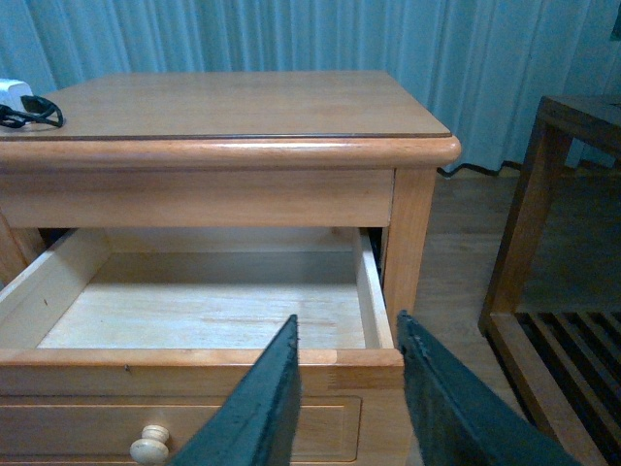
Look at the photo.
Relative to the camera, pixel [212, 31] sits at a depth of 124.6cm.
From where the picture was taken, the charger located at [31, 109] is about 34.6cm away.
Between the dark wooden slatted rack located at [525, 228] and pixel [309, 254], the object deeper in the scene is the dark wooden slatted rack located at [525, 228].
Ranking pixel [412, 384] and pixel [595, 417] by depth, the farther comes out as pixel [595, 417].
The distance from the camera to pixel [137, 431] is 27.0cm.
